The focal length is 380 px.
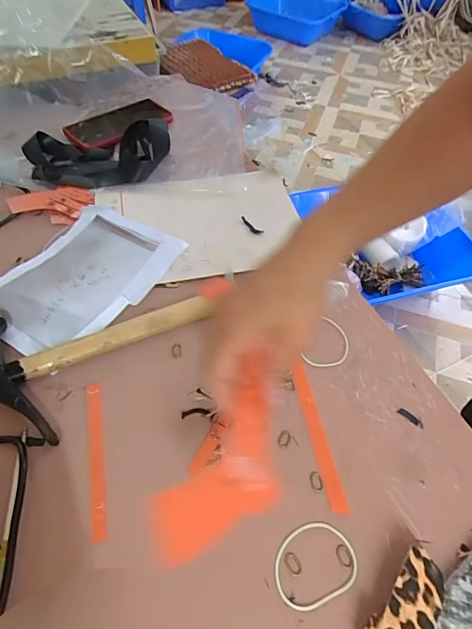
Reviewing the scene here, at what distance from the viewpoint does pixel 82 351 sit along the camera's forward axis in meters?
0.37

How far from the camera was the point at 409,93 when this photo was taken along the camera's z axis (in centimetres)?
207.6

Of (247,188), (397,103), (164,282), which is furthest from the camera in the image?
(397,103)

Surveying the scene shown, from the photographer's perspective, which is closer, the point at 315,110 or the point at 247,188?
the point at 247,188

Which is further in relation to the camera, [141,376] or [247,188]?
[247,188]

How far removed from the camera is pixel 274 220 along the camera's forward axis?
50.1 centimetres

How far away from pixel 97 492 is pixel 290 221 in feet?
1.21

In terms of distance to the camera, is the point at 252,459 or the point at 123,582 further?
the point at 123,582

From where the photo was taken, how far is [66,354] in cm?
36.7

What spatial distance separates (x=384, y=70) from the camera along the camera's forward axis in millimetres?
2280

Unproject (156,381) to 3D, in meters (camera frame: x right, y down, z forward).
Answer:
(-0.078, 0.066, 0.376)

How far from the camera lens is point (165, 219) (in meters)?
0.50

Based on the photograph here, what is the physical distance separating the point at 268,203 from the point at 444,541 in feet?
1.37

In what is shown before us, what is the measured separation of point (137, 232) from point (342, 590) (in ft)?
1.36

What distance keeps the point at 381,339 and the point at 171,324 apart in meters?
0.23

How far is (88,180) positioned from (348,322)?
15.89 inches

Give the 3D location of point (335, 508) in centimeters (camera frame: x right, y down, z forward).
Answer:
(8.2, 16.0, 31.5)

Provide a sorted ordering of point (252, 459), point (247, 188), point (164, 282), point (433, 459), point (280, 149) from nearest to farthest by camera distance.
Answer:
point (252, 459) < point (433, 459) < point (164, 282) < point (247, 188) < point (280, 149)

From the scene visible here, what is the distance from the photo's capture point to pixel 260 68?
7.244 ft

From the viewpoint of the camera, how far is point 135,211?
50.3cm

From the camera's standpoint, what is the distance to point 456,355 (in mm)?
1188

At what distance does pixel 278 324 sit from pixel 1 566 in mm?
269

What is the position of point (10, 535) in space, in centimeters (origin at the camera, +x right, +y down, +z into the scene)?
(-17.1, 16.8, 29.0)
